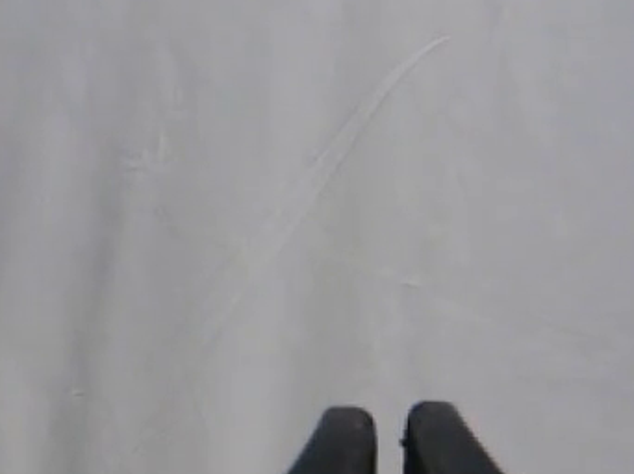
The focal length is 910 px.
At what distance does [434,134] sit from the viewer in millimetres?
845

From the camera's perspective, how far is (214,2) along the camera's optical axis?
937 millimetres

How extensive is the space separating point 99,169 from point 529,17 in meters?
0.465

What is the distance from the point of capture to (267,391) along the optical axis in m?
0.890

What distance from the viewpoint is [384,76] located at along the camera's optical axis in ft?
2.842

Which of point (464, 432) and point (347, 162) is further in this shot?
point (347, 162)

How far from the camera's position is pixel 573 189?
793 mm

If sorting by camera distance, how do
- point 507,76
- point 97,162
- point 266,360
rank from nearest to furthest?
point 507,76 → point 266,360 → point 97,162

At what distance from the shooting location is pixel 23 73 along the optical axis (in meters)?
1.014

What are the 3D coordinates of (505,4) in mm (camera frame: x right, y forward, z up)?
(170, 823, 209)

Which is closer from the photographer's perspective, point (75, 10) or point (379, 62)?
point (379, 62)

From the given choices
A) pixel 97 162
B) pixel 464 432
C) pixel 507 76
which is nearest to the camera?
pixel 464 432

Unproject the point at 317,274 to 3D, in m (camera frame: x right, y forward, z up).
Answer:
(0.001, 0.882, -0.037)

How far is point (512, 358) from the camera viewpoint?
0.806m

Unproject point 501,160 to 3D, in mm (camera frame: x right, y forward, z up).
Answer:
(167, 820, 70)

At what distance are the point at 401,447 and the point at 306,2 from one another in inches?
17.17

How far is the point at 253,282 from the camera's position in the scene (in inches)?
35.65

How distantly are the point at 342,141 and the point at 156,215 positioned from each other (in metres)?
0.212

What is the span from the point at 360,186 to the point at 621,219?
0.796ft

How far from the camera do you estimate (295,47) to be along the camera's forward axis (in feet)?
2.963

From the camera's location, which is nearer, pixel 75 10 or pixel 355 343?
pixel 355 343

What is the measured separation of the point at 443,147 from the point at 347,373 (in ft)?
0.758

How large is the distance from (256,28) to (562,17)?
0.984 feet
